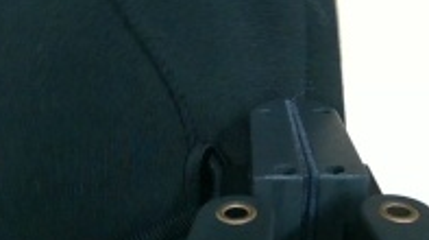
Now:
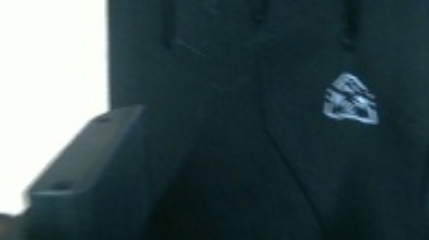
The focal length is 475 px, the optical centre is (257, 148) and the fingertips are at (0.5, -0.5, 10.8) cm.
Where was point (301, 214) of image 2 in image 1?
[150, 90]
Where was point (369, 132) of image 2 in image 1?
[230, 1]
